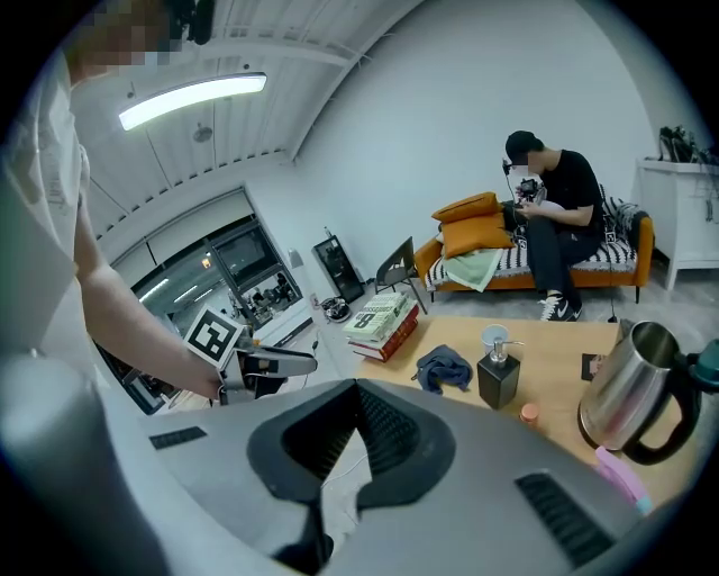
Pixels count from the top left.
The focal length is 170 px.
what is distance between the point at [219, 263] and the point at [263, 375]
I need it in metres. Round it. -> about 2.8 m
What's the camera depth reading for the point at [244, 181]? I need it in metres. Round it. -> about 2.1 m
how far away is the point at [383, 209] from the camera in this shot
I need it in metres. Round it. -> about 2.0 m
Which of the two, the point at [513, 326] or the point at [290, 212], is further from the camera? -> the point at [290, 212]
what depth is the point at [219, 263] at
I need it in metres. Round it. -> about 2.1 m
So how far is the point at [244, 181] from the point at [513, 326]? I need it in metres. Round it. -> about 3.4 m
Please compute the straight-line distance between the point at [290, 212] and the point at [383, 209]. I need it in metres. Round it. -> about 1.5 m
Estimate how far from the lens the point at [263, 375] is. I need it in metres. Round it. -> about 0.2 m
